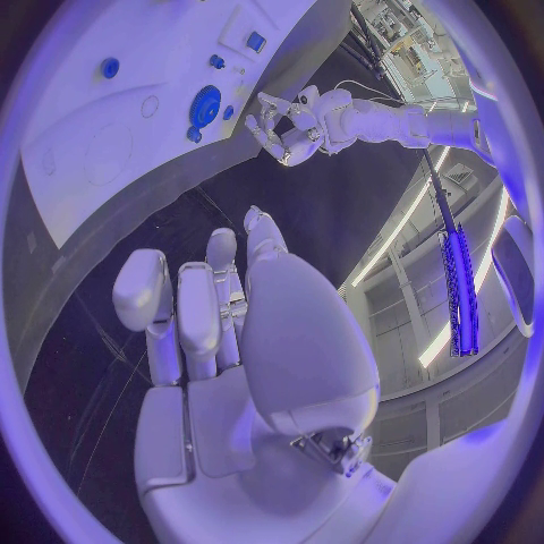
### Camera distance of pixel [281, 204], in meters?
1.123m

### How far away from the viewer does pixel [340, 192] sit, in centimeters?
105.0cm

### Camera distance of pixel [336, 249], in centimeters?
131.7cm

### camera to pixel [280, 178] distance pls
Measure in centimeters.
102.1cm

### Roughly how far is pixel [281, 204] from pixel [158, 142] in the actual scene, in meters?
1.041m

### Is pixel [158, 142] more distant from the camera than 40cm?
No

